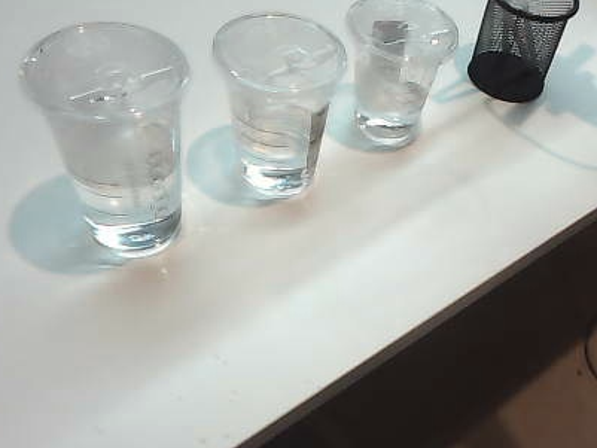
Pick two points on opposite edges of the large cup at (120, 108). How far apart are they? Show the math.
Actual size ≈ 15.7 cm
Edges: (83, 25), (176, 231)
Size in pixels = √((176 − 83)² + (231 − 25)²) = 226 px
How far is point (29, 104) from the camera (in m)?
0.59
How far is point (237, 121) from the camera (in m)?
0.51
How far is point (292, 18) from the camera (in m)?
0.51
